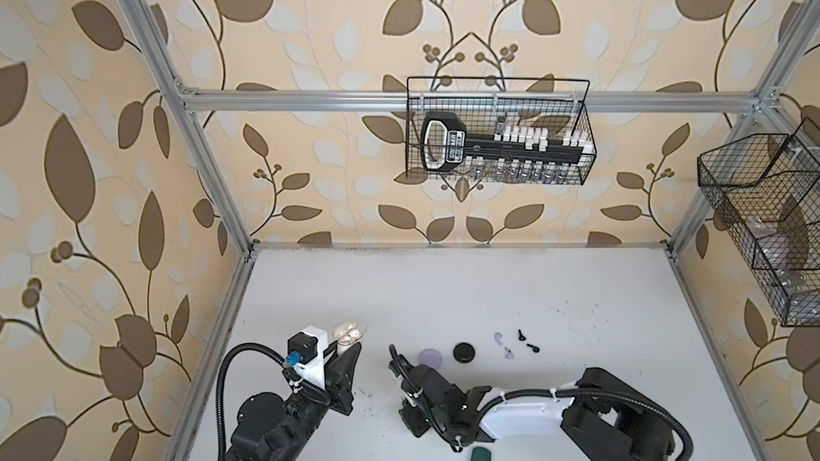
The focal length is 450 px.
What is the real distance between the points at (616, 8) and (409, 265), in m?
0.714
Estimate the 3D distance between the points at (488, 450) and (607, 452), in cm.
39.2
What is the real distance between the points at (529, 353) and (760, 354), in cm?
48.2
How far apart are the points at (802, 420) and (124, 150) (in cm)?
133.3
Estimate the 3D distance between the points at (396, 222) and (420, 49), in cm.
44.4
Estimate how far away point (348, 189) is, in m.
1.127
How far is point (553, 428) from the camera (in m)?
0.542
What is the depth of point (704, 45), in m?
0.863
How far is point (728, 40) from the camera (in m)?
0.857
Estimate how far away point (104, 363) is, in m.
0.745
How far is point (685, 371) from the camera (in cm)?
98.5
